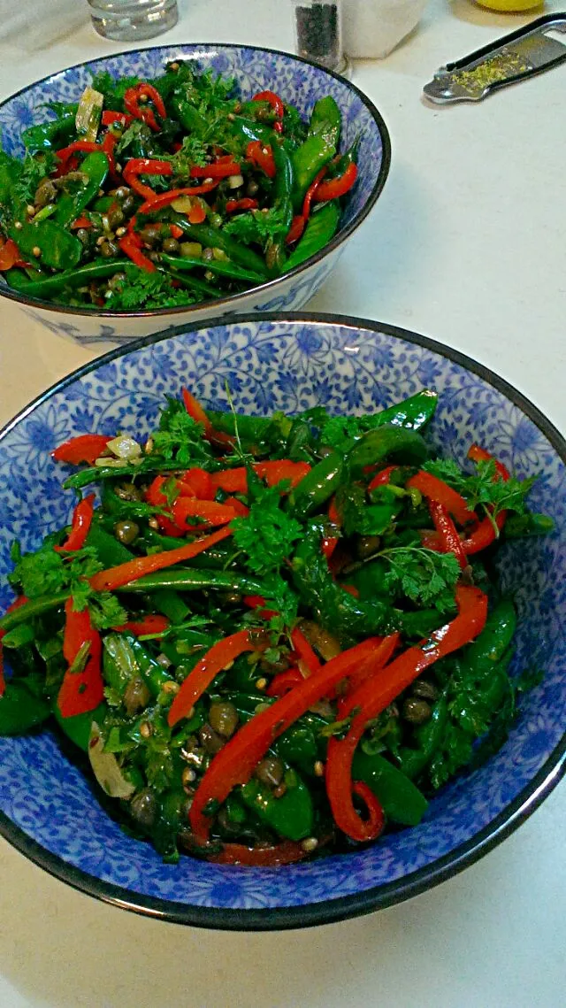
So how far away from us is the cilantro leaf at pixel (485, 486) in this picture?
44.1 cm
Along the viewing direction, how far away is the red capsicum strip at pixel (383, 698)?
40.5 cm
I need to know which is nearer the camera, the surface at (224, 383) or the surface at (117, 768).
the surface at (117, 768)
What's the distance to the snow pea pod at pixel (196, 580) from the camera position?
43.4 cm
